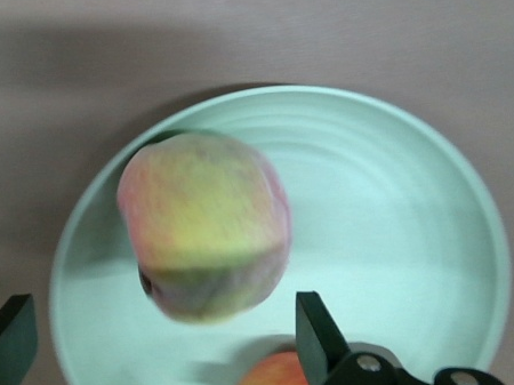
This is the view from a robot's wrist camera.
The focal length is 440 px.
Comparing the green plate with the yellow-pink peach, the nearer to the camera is the yellow-pink peach.
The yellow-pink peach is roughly 6.7 cm across.
